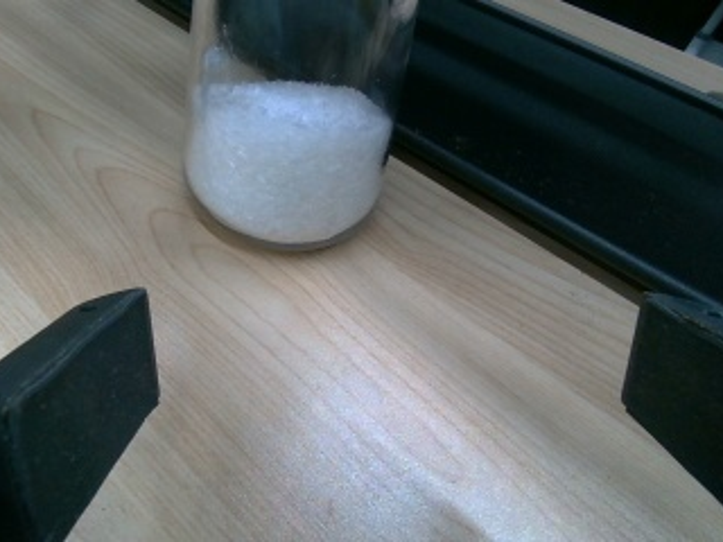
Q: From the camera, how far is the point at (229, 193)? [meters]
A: 0.180 m
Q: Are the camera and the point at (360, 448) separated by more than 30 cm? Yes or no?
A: no
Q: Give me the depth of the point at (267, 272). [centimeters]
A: 18.6 cm
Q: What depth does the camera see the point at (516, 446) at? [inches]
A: 6.1 in
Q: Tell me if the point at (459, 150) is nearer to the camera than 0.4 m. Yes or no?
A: yes
